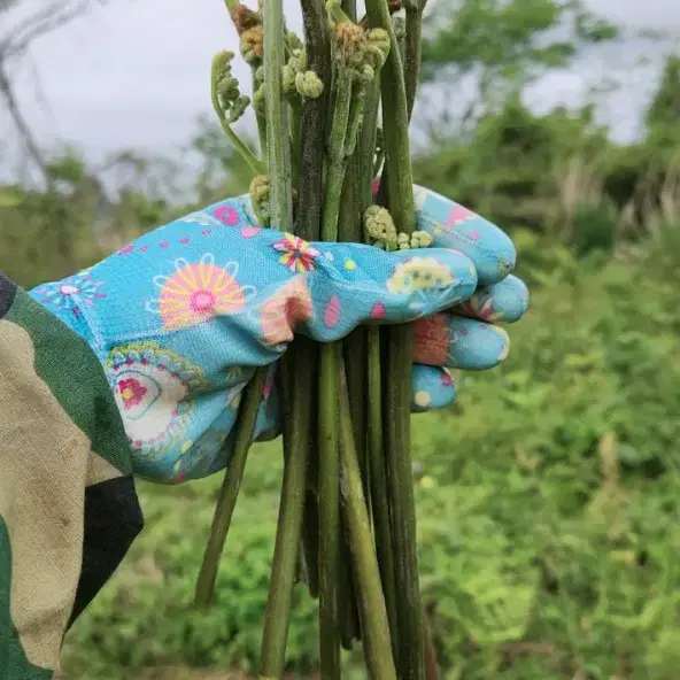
**Planning a pinch grasp: is the blue floral glove narrower than the 0.2 m finger gap?**
yes

**Do you know how wide the green stem at pixel (x=330, y=514) is? I need it in m.**
0.007 m

**How far is the blue floral glove at pixel (x=255, y=310) from the green stem at pixel (x=330, y=514)? I need it in m.**
0.079 m

